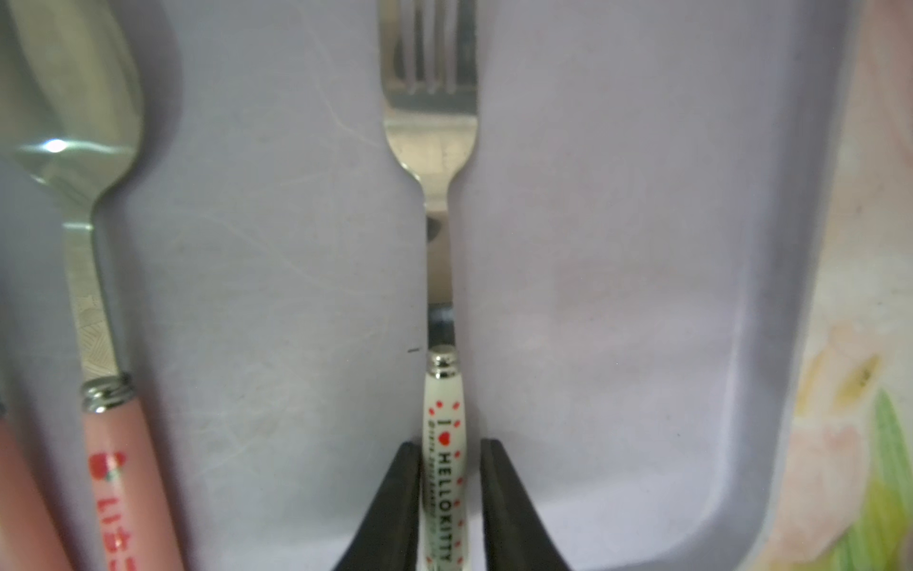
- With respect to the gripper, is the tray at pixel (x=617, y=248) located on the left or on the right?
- right
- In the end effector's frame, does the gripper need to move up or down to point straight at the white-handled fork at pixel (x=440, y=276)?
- up
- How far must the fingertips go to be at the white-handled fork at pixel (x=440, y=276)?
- 5.3 cm
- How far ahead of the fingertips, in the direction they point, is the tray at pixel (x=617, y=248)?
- 2.2 cm
